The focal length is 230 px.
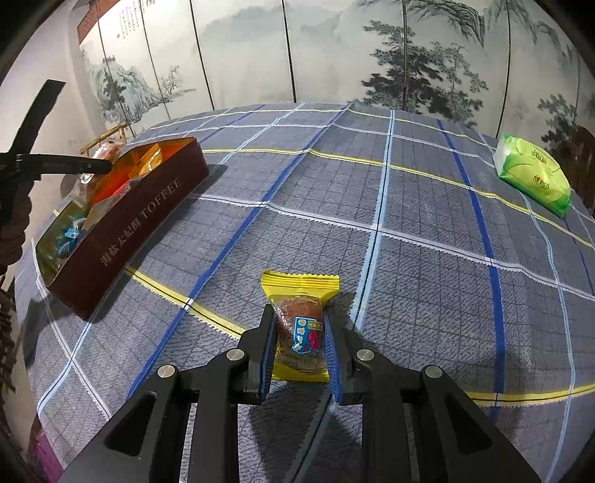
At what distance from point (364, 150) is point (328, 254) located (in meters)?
0.176

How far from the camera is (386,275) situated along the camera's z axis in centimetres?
14.4

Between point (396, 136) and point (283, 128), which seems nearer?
point (396, 136)

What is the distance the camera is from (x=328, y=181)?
8.62 inches

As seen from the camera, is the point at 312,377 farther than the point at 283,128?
No

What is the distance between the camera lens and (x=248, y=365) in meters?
0.071

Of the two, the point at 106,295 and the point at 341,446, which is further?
the point at 106,295

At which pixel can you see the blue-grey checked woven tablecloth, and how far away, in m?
(409, 186), 0.206 m

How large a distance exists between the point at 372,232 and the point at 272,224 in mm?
80

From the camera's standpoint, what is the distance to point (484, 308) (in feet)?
0.377

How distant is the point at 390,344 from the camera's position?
11.4 cm

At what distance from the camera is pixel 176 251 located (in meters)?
0.177

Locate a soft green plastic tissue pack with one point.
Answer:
[532,175]

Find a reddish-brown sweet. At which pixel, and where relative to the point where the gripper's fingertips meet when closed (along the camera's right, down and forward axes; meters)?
(299, 320), offset (-0.001, -0.005, -0.027)

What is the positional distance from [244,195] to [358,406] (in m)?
0.200

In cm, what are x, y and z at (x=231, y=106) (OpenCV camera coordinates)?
(-36.3, -78.5, 101.9)

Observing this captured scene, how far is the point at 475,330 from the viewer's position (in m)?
0.108

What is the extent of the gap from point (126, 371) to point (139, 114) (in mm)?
1962

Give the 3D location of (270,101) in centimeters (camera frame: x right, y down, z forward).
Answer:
(-13.6, -73.8, 94.2)

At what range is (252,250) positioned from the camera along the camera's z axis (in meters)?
0.169
